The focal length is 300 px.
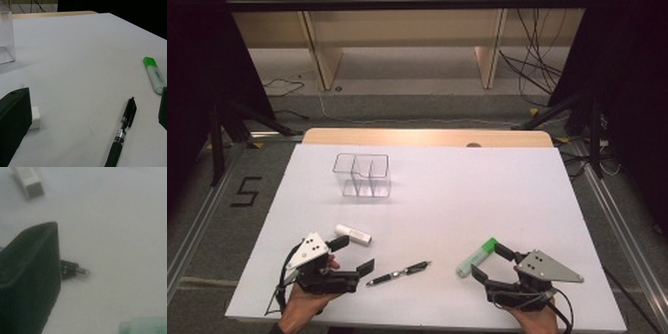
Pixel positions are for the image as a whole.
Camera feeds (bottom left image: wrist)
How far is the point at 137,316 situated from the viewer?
8.08 inches

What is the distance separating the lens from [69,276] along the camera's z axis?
247 millimetres

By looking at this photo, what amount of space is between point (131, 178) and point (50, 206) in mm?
100

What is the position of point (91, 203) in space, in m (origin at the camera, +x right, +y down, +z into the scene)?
(0.010, -0.051, 0.323)

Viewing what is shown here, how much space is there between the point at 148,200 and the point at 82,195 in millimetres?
78

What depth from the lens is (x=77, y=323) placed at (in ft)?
0.697

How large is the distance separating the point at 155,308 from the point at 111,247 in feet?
0.247

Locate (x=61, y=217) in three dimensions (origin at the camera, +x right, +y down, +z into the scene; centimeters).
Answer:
(-2.1, -3.5, 31.4)

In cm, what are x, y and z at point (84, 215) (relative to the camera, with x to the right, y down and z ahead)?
(0.2, -3.5, 30.8)

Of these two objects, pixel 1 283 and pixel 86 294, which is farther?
pixel 86 294

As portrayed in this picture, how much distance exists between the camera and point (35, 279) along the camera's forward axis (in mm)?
82

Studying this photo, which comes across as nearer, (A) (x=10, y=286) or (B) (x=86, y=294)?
(A) (x=10, y=286)

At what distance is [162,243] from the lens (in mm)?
254

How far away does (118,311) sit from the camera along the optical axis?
8.35 inches

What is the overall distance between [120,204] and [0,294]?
0.253 metres

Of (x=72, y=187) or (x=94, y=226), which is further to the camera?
(x=72, y=187)

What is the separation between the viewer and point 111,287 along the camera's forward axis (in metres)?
0.230

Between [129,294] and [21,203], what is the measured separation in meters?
0.187

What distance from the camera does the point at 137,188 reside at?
328mm

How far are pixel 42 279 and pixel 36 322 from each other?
0.037 feet

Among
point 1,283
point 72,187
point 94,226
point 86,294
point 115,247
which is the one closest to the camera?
point 1,283

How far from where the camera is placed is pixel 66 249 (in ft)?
0.900

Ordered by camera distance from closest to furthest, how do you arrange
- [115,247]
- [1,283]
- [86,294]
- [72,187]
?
[1,283] → [86,294] → [115,247] → [72,187]
